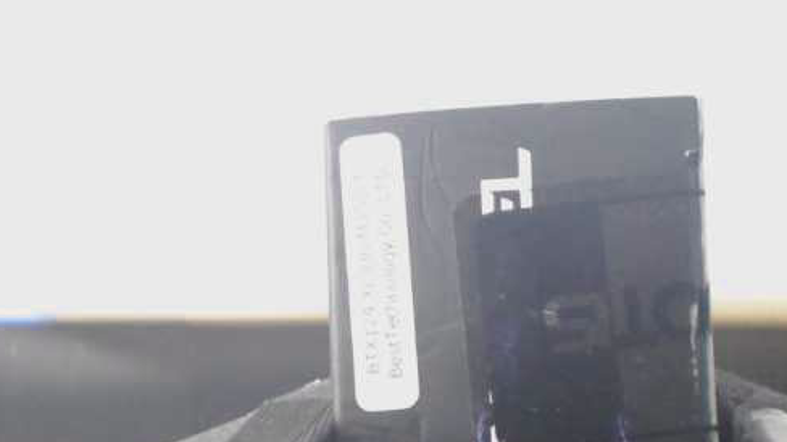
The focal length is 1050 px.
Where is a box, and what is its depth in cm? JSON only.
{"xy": [521, 360], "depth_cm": 12.1}
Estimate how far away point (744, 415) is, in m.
0.129
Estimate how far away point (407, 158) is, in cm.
12.2
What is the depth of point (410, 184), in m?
0.122
